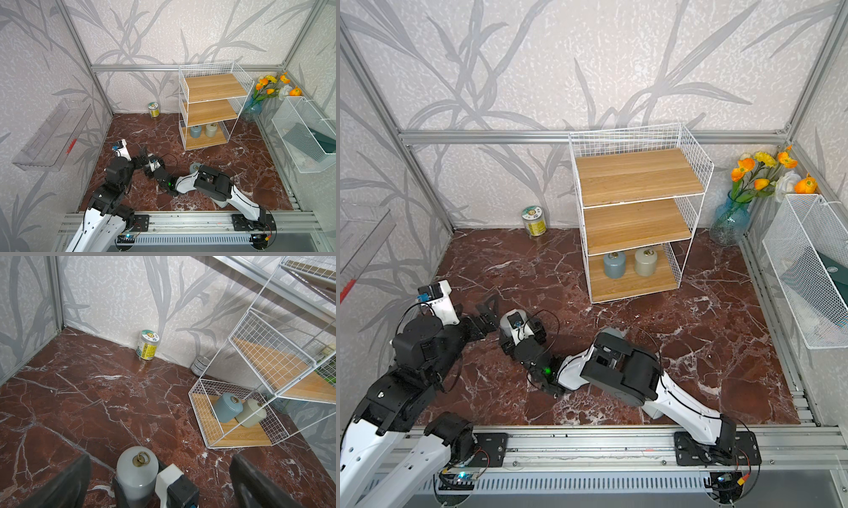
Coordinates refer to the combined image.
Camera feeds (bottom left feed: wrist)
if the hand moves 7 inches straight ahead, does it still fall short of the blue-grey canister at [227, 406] Yes
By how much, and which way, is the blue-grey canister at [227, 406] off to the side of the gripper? 0.216 meters right
